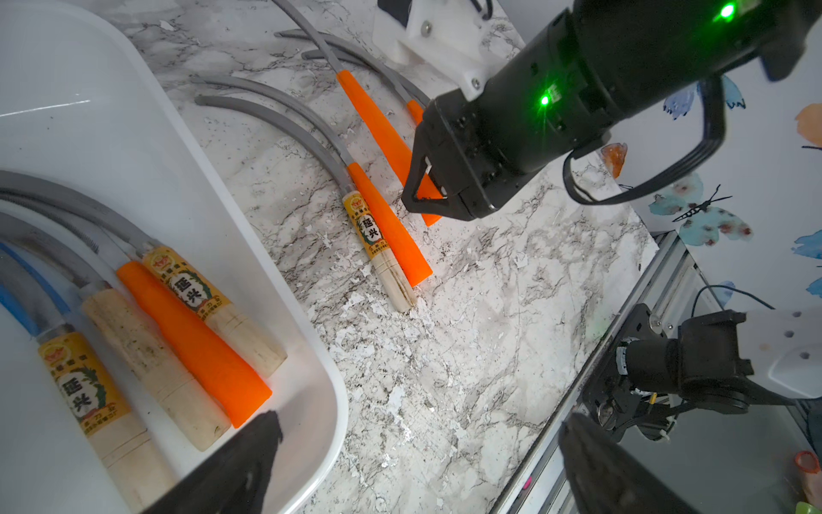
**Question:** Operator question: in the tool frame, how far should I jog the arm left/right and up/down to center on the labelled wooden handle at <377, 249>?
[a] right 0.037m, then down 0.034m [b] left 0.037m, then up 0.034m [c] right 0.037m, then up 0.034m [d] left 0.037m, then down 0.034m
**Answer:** [d]

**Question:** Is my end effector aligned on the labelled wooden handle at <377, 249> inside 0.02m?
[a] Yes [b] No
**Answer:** [b]

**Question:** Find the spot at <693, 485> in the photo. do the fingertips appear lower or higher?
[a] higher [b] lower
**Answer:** [a]

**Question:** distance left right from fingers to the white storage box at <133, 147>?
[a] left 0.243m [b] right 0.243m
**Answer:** [a]

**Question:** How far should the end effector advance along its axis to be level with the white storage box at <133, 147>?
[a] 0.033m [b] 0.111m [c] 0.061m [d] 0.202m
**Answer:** [d]

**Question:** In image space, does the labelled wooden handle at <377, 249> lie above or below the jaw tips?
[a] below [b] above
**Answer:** [b]

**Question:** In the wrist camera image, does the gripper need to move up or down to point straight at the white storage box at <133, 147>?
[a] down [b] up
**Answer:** [b]

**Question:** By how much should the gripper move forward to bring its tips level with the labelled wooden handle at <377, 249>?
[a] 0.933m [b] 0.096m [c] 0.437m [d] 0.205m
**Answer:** [d]

